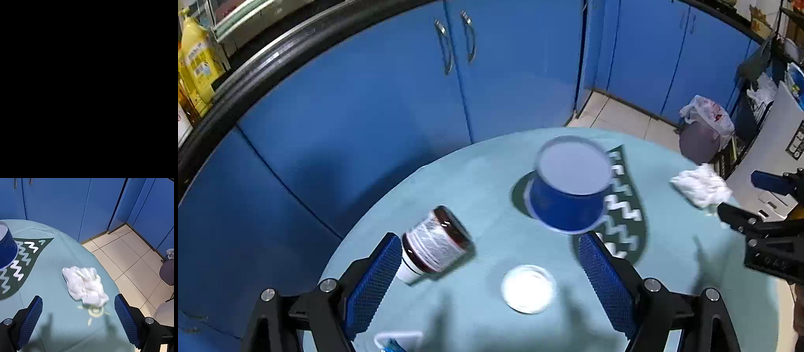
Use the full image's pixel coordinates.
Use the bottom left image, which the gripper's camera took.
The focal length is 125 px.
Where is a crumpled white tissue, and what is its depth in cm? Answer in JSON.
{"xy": [85, 284], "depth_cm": 17.1}
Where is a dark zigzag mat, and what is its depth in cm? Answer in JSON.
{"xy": [11, 270], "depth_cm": 19.6}
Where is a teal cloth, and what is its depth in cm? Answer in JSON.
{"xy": [58, 339], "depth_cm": 14.6}
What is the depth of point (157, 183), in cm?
79.1
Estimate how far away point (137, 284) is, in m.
0.927
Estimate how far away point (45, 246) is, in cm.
23.7
